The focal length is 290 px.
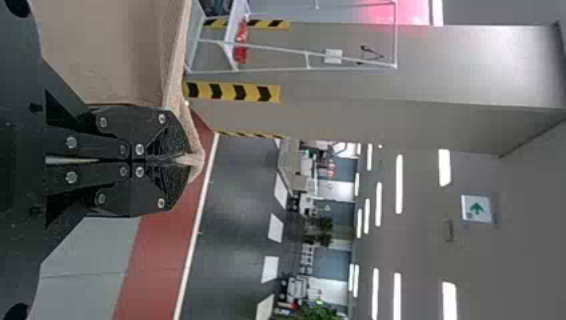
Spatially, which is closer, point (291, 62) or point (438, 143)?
point (291, 62)

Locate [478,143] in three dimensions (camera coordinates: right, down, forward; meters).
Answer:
(1.572, -0.127, 2.363)

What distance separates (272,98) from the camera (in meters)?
2.137

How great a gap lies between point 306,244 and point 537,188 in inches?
456.71

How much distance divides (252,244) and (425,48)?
4.035 meters

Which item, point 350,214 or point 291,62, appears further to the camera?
point 350,214

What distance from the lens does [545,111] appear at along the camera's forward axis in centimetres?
184.3

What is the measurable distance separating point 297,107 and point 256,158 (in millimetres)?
2671

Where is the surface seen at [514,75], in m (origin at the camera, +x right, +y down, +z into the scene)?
(1.518, -0.558, 1.917)

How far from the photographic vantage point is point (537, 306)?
6.550 ft

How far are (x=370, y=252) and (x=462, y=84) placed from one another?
304.23 inches

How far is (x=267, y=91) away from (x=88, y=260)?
150.8cm

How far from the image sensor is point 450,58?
202.6cm

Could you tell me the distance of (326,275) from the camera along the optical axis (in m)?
12.792

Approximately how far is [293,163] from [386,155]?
2.615 metres

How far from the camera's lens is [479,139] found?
2.297 metres

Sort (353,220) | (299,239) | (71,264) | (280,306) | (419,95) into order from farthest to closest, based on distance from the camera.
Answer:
(353,220) → (299,239) → (280,306) → (419,95) → (71,264)

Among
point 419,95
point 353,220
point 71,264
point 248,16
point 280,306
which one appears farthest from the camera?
point 353,220

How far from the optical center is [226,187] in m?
3.499

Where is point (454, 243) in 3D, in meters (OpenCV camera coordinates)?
(1.933, 0.980, 3.326)

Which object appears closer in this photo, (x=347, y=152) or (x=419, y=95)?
(x=419, y=95)

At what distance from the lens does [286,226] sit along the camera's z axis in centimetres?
871.1

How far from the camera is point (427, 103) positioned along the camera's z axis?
194.4 centimetres
